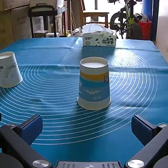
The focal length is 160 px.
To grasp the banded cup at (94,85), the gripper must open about two inches.
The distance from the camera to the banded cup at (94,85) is eleven inches.
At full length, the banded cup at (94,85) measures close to four inches.
